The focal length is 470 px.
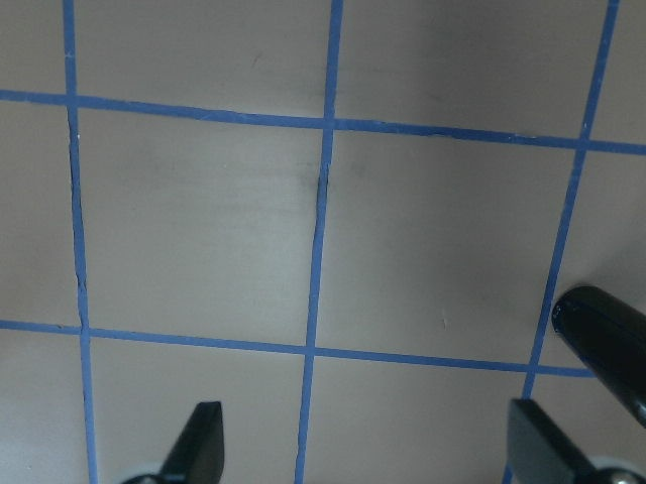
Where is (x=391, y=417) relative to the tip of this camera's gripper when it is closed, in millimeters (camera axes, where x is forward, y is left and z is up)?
(362, -59, -139)

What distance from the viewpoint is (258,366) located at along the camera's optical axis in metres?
0.508

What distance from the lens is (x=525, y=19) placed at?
0.413m

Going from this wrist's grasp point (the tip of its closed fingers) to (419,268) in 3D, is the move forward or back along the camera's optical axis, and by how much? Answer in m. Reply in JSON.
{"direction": "forward", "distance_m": 0.315}

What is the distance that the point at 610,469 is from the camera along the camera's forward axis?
0.106 m

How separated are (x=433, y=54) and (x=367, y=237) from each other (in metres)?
0.180

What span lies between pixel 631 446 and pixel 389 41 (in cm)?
51.6

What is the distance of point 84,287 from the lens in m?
0.486

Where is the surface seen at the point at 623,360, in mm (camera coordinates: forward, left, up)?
(370, -235, -95)

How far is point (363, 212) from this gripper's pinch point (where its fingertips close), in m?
0.314

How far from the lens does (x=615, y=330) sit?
0.395 meters

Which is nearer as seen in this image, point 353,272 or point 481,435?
point 353,272

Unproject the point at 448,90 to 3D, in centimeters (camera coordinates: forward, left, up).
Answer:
(43.0, -11.2, 13.9)

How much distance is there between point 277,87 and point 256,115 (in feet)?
0.105

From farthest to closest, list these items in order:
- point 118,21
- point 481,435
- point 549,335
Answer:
point 481,435 > point 549,335 > point 118,21

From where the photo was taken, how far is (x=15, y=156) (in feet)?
1.480

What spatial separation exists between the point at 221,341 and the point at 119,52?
0.299m

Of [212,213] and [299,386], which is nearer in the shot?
[212,213]

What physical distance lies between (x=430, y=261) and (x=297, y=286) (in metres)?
0.139

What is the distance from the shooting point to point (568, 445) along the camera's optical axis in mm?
116

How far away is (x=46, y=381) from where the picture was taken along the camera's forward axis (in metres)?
0.517

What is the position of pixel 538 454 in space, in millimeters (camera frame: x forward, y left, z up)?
(124, -56, -57)

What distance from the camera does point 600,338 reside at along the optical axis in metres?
0.404

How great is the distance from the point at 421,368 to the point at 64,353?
1.275 feet

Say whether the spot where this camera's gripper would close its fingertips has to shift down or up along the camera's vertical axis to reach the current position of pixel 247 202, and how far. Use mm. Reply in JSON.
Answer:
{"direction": "up", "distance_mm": 97}

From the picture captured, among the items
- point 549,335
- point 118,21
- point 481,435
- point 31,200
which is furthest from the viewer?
point 481,435
